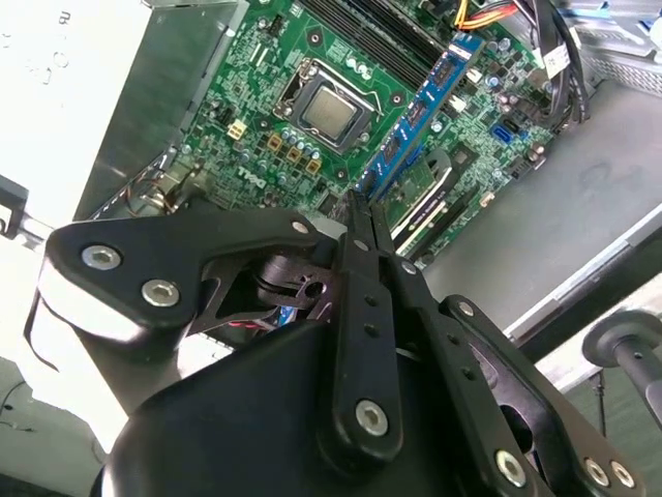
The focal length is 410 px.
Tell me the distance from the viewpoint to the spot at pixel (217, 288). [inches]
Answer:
I'd say 3.9 in.
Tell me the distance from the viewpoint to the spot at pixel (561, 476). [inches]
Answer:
Estimated at 3.2 in.
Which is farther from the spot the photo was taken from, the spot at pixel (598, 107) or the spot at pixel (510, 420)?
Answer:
It's the spot at pixel (598, 107).
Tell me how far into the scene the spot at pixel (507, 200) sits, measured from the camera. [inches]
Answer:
Looks like 13.3 in.
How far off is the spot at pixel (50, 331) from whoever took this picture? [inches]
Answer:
About 3.0 in from the camera.
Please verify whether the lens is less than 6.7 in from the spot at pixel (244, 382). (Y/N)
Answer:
Y
